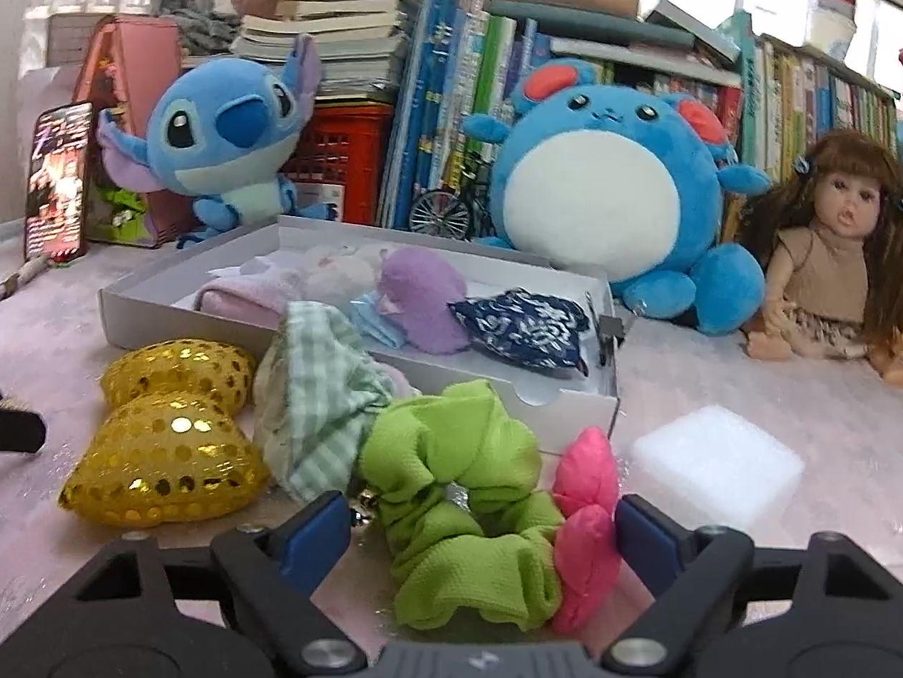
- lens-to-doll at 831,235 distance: 40 centimeters
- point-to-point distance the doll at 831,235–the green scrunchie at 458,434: 42 centimeters
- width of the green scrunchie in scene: 6 centimeters
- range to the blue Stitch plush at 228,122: 36 centimeters
